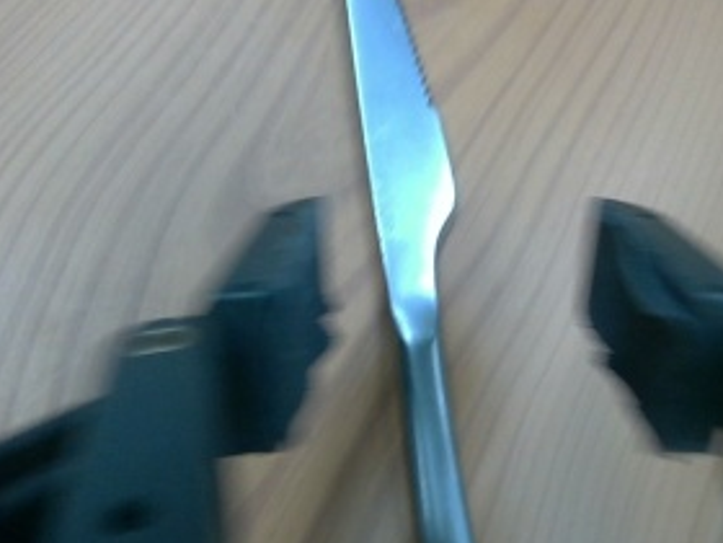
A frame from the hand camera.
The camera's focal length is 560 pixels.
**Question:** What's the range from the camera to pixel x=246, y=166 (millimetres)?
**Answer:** It's 142mm away.

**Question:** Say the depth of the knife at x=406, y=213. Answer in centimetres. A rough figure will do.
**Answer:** I'd estimate 14cm.

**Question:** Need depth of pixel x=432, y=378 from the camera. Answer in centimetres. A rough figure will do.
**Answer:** Maybe 13cm.

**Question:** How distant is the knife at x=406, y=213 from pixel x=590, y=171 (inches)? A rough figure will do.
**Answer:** About 2in.

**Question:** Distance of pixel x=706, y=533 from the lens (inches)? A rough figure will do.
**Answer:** I'd say 5in.

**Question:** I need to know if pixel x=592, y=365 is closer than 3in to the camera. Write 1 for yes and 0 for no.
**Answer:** 0

